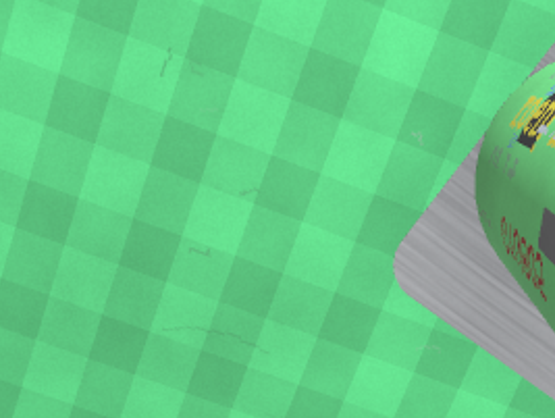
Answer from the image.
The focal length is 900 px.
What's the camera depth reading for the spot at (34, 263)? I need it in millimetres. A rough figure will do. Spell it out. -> two hundred fifty-two millimetres
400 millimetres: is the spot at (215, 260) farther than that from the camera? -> no
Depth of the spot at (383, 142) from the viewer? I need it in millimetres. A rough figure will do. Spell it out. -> two hundred forty millimetres
